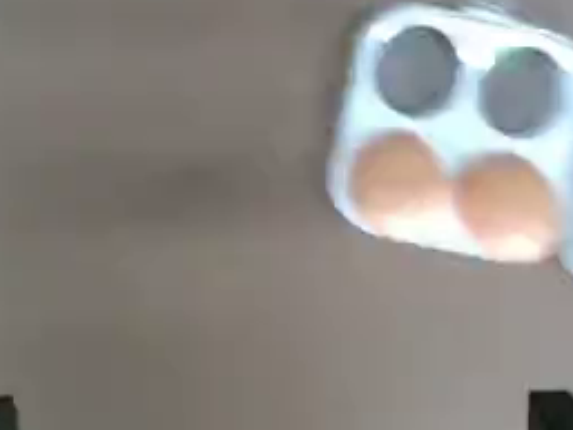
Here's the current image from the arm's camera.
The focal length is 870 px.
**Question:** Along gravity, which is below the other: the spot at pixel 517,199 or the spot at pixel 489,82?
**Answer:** The spot at pixel 489,82.

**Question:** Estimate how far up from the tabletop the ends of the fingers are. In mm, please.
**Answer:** 249 mm.

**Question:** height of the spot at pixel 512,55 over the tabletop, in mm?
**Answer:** 16 mm.

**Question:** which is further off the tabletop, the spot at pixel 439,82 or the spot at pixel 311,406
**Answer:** The spot at pixel 439,82.

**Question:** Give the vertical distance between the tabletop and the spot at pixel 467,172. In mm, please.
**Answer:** 28 mm.

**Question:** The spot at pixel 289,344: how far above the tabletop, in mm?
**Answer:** 0 mm.

